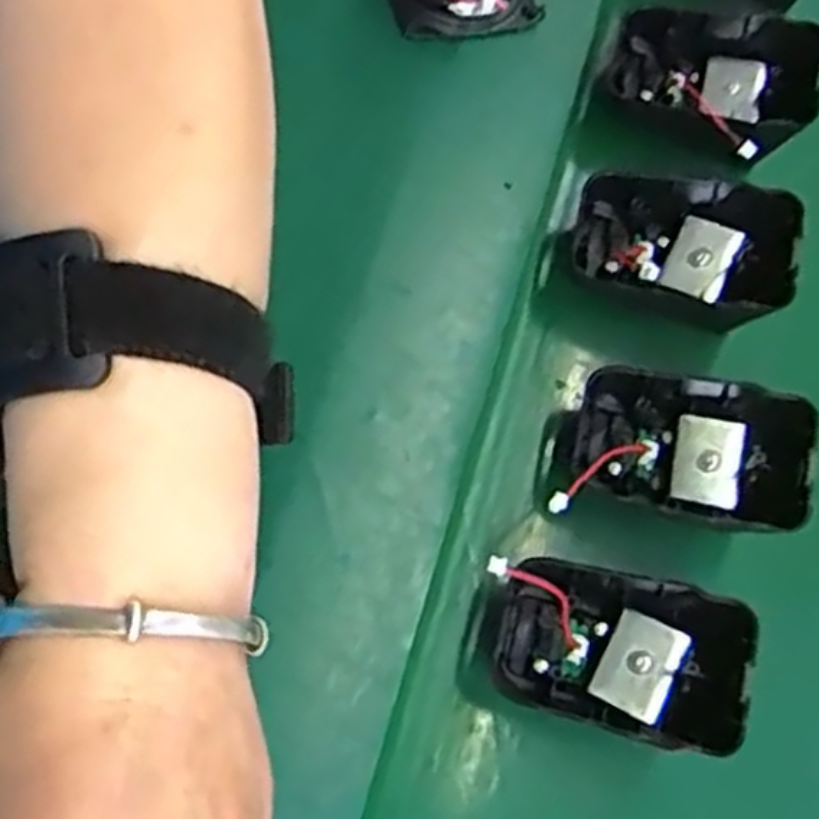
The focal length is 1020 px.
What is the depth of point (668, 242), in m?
0.322
